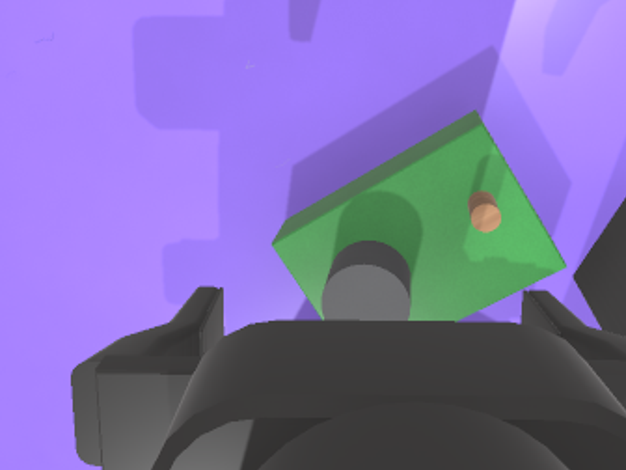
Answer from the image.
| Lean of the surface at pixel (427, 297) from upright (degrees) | 90 deg |
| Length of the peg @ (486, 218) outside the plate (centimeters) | 1.3 cm |
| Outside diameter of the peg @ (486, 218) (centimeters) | 0.8 cm |
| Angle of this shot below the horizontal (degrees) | 67 deg |
